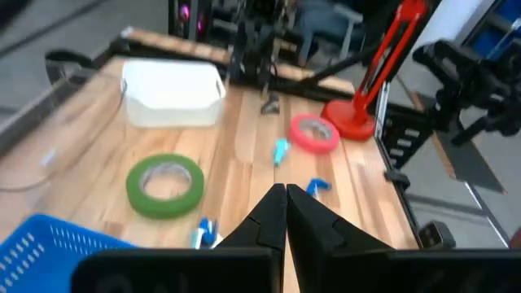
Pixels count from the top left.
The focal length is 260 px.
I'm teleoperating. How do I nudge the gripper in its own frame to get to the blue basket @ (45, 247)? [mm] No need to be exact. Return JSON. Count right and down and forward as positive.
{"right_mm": -280, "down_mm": 171, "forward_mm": 165}
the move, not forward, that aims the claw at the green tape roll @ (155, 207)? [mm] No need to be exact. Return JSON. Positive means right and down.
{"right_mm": -168, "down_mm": 157}
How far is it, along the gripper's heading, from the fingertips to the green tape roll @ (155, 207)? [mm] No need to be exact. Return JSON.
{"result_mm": 236}
